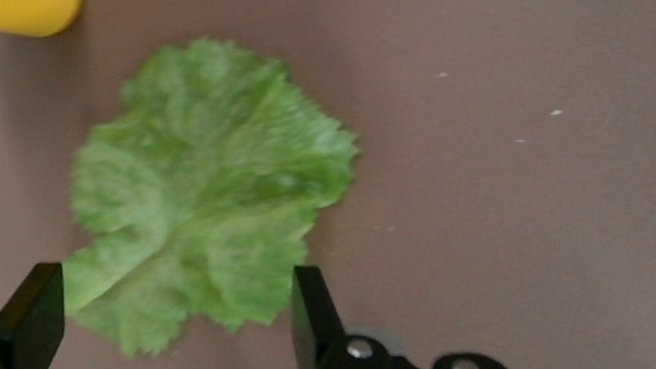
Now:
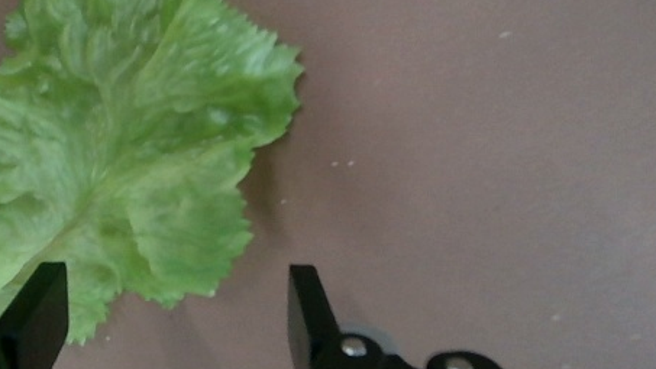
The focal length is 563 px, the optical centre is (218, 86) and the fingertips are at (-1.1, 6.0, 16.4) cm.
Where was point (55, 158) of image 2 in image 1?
[154, 200]
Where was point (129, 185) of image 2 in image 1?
[211, 228]
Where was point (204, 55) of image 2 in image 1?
[283, 134]
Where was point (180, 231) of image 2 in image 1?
[251, 269]
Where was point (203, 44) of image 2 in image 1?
[283, 125]
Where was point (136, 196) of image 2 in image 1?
[217, 237]
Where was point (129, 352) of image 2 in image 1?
[191, 365]
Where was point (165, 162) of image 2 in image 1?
[241, 212]
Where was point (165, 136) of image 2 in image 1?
[243, 192]
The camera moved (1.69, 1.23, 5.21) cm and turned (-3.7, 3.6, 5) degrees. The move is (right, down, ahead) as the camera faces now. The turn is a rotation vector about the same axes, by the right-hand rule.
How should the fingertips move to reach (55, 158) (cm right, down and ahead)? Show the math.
Match in image 1: (154, 200)
Lens distortion: small
Corrected for the turn = (154, 200) rotated by (3.7, -3.6, -5) degrees = (127, 170)
Disparity in x = 127 - 55 = 72 px
Pixels from centre = 127 - 218 = -91 px
Depth = (focal length * move right - pixels from centre * move ahead) / disparity = (563 * 1.69 - (-91) * 5.21) / 72 = (951.47 - (-474.11)) / 72 = 1425.58 / 72 = 19.8 cm
Right of the camera = (x - centre x) * depth / focal length = (55 - 218) * 19.8 / 563 = -5.7 cm
Down from the camera = (y - centre y) * depth / focal length = (158 - 86) * 19.8 / 563 = 2.5 cm
From the fingertips = (right, down, depth) - fingertips = (-5.7, 2.5, 19.8) - (-1.1, 6.0, 16.4) = (-4.6, -3.5, 3.4) cm
Between the fingers? no
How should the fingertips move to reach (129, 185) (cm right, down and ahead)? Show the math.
Match in image 1: (211, 228)
Lens distortion: small
Corrected for the turn = (211, 228) rotated by (3.7, -3.6, -5) degrees = (187, 192)
Disparity in x = 187 - 129 = 58 px
Pixels from centre = 187 - 218 = -31 px
Depth = (focal length * move right - pixels from centre * move ahead) / disparity = (563 * 1.69 - (-31) * 5.21) / 58 = (951.47 - (-161.51)) / 58 = 1112.98 / 58 = 19.2 cm
Right of the camera = (x - centre x) * depth / focal length = (129 - 218) * 19.2 / 563 = -3.0 cm
Down from the camera = (y - centre y) * depth / focal length = (185 - 86) * 19.2 / 563 = 3.4 cm
From the fingertips = (right, down, depth) - fingertips = (-3.0, 3.4, 19.2) - (-1.1, 6.0, 16.4) = (-1.9, -2.6, 2.8) cm
Between the fingers? no
